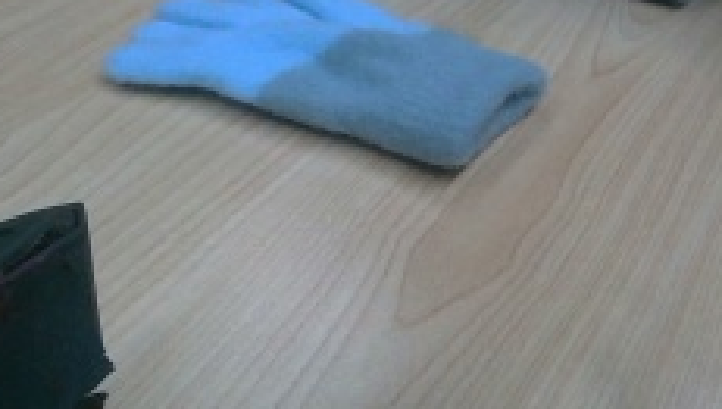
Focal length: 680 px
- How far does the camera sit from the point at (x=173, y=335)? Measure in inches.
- Somewhere near 5.9 in.
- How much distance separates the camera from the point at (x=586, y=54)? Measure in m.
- 0.242 m.
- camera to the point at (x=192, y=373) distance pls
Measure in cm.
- Somewhere near 14.2 cm.
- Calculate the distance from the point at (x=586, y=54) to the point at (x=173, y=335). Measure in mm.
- They're about 174 mm apart.
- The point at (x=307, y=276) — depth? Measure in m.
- About 0.163 m from the camera.
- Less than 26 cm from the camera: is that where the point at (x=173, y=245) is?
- yes
